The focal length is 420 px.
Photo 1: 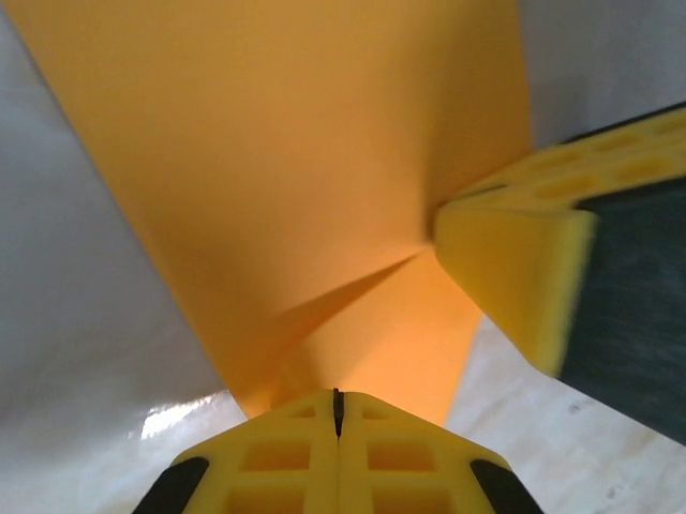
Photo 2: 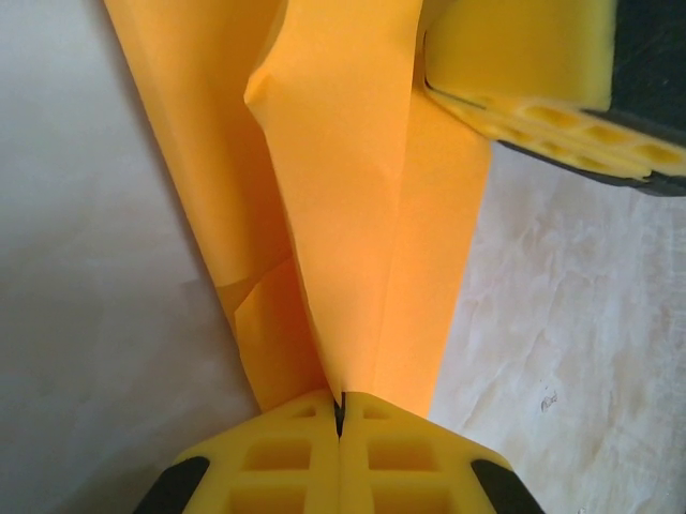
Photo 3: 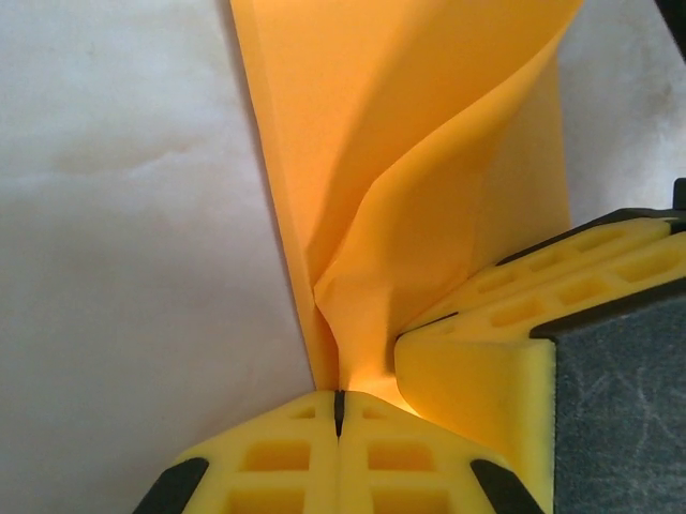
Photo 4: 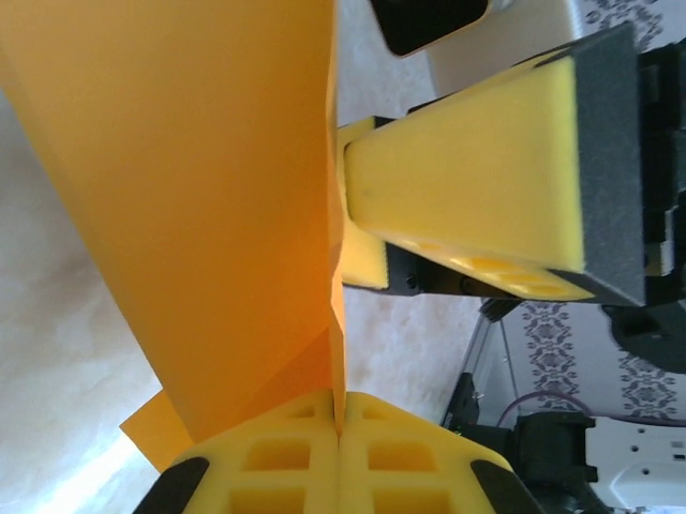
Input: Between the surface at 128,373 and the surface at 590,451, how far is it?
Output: Looks like 40 cm.
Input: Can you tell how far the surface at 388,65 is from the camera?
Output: It's about 42 cm away.
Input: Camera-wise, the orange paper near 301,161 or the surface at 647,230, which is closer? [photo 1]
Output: The surface at 647,230 is in front.
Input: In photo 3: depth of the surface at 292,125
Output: The camera is 8 cm from the surface at 292,125.
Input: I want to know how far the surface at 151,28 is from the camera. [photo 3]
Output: Close to 7 cm.
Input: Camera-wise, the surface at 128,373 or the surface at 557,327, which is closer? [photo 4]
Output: The surface at 128,373, I think.
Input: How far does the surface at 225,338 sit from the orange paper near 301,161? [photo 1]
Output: About 4 cm.
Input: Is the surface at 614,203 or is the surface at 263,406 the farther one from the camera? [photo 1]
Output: That's the surface at 263,406.
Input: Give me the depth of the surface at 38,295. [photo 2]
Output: It's about 6 cm away.
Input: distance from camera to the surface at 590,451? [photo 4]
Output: Somewhere near 38 cm.
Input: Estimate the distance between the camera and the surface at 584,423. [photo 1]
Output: Somewhere near 17 cm.
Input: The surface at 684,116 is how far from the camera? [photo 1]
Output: About 9 cm from the camera.
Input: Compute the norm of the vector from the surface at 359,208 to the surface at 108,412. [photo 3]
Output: That's roughly 6 cm.
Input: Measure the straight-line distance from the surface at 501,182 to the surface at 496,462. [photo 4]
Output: The distance is about 4 cm.
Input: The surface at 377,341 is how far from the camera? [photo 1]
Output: Maybe 11 cm.
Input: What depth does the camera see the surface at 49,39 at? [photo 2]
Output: That's 6 cm.
